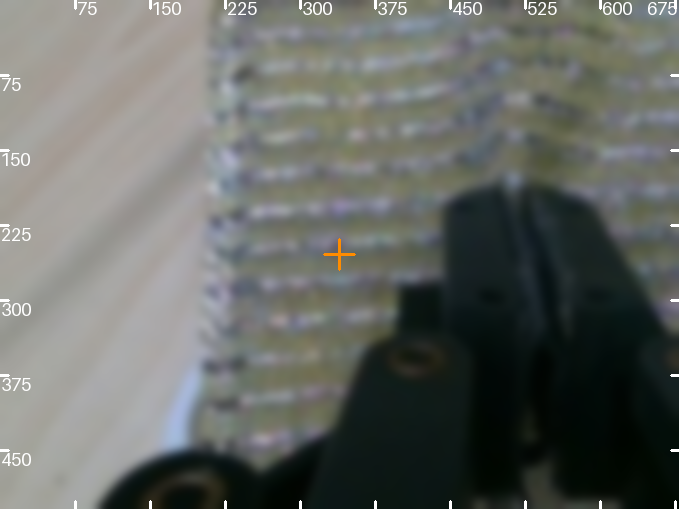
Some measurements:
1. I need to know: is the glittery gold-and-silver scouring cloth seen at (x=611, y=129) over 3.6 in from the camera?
yes
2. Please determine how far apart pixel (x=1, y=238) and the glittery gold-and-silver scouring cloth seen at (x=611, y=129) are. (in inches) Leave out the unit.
6.2
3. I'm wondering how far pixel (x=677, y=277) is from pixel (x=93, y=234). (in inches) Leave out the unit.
5.5
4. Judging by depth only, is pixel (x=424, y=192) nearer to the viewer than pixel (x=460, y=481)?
no
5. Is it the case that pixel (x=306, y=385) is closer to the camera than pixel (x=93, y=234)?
yes
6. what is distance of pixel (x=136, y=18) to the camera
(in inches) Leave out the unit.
8.0
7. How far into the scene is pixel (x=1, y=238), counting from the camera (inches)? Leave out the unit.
7.8
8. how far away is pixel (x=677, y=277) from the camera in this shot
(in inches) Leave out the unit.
4.1
